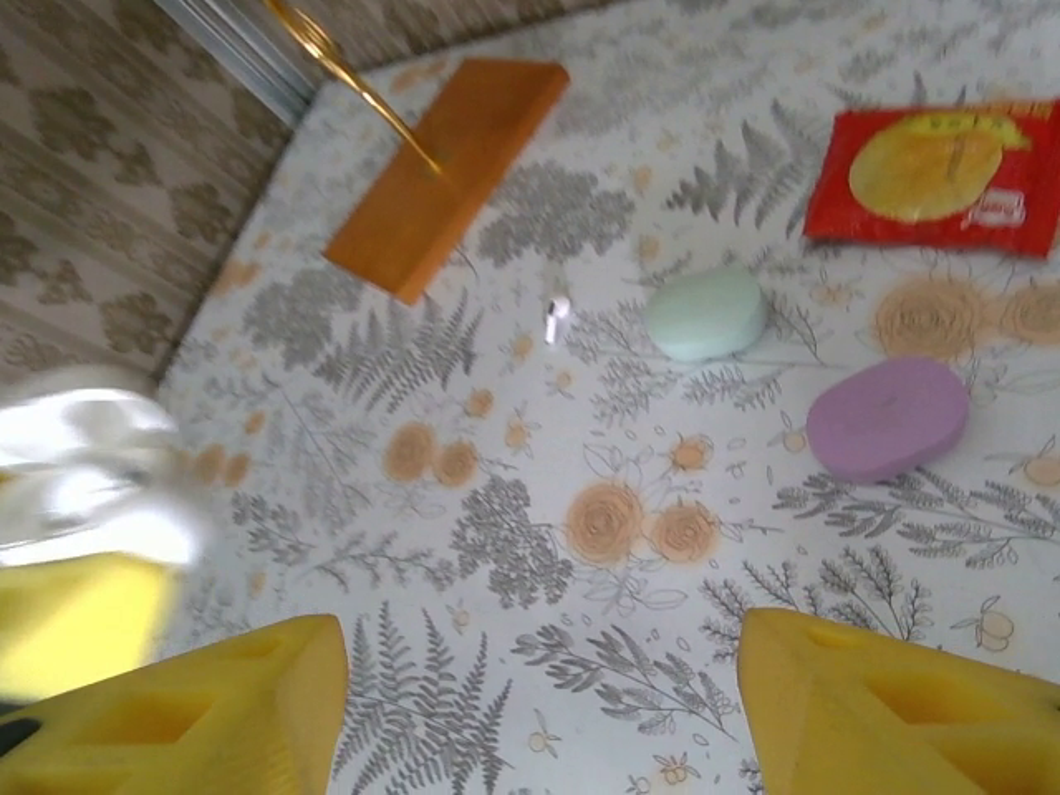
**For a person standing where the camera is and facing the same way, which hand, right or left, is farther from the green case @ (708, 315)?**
left

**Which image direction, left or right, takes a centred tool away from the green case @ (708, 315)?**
left

